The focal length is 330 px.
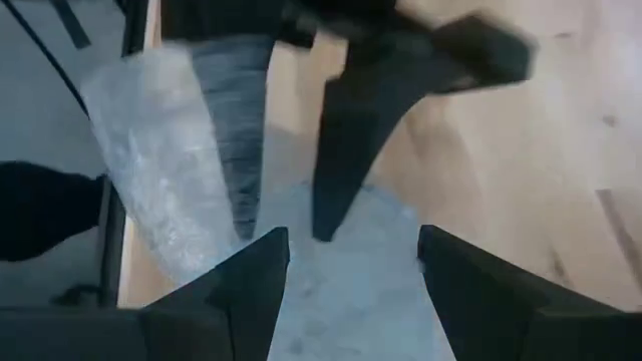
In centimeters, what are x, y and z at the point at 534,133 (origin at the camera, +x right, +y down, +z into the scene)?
(18.0, -4.1, 27.4)

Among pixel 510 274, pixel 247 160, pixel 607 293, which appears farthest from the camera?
pixel 607 293

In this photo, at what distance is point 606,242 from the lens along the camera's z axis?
240 millimetres

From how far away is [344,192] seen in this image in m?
0.130

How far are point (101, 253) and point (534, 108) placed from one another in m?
0.372

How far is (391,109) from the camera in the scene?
125 mm

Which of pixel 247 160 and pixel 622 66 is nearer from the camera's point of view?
pixel 247 160

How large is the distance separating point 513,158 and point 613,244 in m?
0.092

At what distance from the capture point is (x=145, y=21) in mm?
330

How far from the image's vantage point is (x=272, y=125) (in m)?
0.281

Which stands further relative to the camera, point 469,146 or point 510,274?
point 469,146

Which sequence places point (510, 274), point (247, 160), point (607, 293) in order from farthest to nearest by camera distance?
point (607, 293), point (247, 160), point (510, 274)

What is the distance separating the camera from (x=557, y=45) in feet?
1.012

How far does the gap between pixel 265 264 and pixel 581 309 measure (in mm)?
62

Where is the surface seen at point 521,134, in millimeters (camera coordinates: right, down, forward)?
(169, -40, 274)

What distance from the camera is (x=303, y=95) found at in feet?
0.957

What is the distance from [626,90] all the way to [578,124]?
62 mm

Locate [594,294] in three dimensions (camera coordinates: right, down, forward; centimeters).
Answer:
(19.1, 7.9, 22.6)

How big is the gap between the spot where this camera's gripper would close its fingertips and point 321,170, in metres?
0.038

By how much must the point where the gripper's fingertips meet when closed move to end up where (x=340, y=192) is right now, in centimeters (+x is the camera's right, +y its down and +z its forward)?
(-0.3, -1.4, 2.0)

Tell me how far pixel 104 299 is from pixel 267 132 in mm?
173

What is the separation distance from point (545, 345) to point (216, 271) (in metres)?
0.064

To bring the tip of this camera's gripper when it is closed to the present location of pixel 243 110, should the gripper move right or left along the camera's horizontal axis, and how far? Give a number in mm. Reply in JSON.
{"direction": "left", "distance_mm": 36}

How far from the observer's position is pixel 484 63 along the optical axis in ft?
0.410

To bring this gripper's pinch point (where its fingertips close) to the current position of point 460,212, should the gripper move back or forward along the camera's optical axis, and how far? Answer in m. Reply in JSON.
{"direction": "forward", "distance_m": 0.141}

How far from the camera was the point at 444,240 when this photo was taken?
0.091m

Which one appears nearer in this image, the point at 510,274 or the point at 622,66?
the point at 510,274
